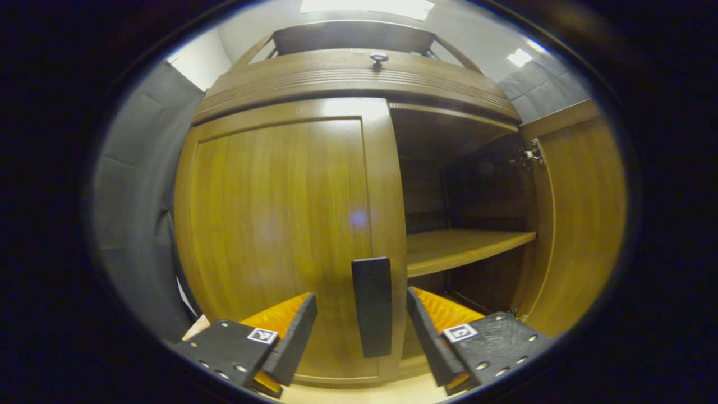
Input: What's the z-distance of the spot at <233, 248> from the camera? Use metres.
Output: 0.144
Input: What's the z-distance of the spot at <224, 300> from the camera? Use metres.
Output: 0.136
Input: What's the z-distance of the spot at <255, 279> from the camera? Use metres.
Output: 0.143
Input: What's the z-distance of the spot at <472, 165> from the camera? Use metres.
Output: 0.399
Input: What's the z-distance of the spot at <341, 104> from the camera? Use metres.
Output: 0.171
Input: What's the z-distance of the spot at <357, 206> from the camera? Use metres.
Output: 0.159
